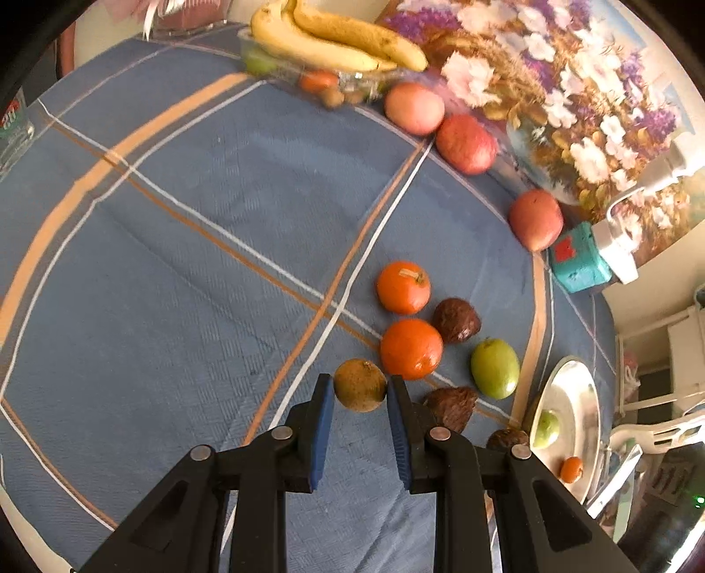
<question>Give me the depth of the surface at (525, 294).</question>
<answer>The camera is 25.8 centimeters from the surface at (525, 294).</answer>
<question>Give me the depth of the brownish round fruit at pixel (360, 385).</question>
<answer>The camera is 11.2 centimeters from the brownish round fruit at pixel (360, 385).</answer>
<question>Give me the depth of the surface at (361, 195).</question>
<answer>The camera is 20.6 centimeters from the surface at (361, 195).</answer>
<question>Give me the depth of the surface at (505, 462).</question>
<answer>The camera is 6.3 centimeters from the surface at (505, 462).</answer>
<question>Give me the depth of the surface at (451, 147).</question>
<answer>The camera is 25.6 centimeters from the surface at (451, 147).</answer>
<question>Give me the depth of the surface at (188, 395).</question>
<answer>The camera is 12.2 centimeters from the surface at (188, 395).</answer>
